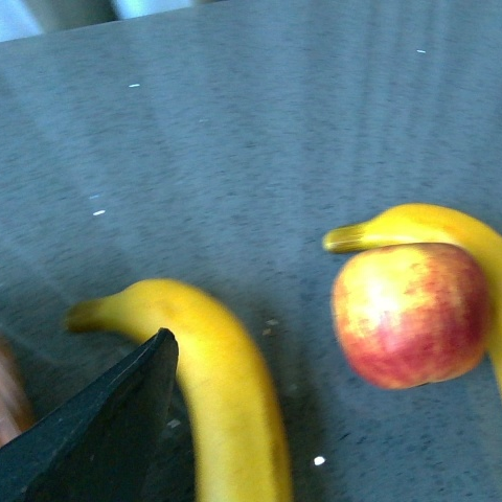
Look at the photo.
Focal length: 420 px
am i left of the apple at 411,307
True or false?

true

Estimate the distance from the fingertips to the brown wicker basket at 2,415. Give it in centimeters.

12.4 cm

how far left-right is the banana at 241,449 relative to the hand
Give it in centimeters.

3.5 cm left

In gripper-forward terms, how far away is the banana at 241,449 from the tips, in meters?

0.032 m

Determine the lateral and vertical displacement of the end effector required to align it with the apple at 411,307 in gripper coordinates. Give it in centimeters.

3.5 cm right, 3.3 cm down

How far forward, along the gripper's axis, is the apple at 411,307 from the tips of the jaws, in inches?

2.3 in

